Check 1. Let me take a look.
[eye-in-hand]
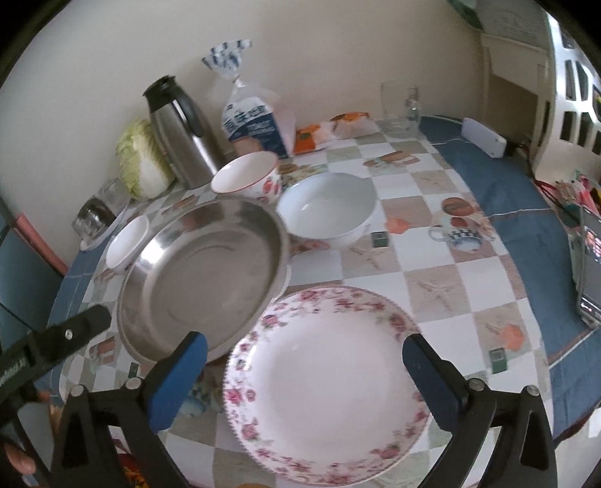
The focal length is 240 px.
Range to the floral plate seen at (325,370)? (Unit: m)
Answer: About 0.188 metres.
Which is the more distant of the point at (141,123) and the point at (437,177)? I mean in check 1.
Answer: I think the point at (141,123).
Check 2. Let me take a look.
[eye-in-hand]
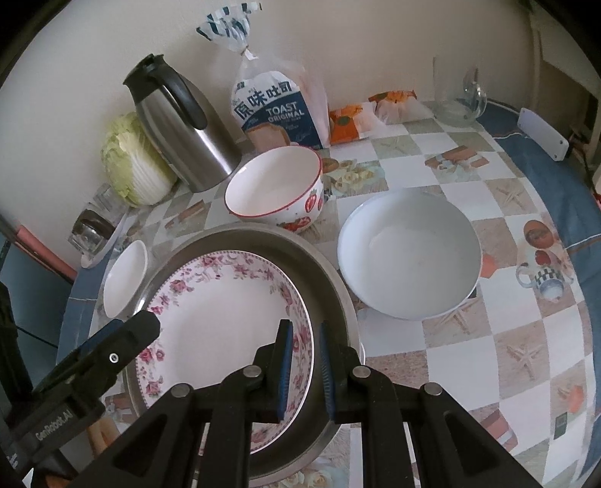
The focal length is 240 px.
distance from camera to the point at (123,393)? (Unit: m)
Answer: 0.218 metres from the camera.
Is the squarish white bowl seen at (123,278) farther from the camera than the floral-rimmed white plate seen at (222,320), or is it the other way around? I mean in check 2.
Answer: Looks like the squarish white bowl.
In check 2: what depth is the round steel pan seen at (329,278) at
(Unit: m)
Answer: 0.166 metres from the camera.
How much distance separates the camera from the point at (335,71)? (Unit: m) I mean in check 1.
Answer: The depth is 0.441 metres.
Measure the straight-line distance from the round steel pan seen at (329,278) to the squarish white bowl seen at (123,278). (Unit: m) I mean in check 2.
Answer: The distance is about 0.326 metres.
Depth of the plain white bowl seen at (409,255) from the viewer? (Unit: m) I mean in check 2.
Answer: 0.187 metres, roughly.
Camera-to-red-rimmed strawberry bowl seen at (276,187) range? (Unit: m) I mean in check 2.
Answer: About 0.307 metres from the camera.
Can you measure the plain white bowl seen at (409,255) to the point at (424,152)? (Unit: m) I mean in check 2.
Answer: About 0.195 metres apart.
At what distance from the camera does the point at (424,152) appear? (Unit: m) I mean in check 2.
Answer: The point at (424,152) sits about 0.286 metres away.
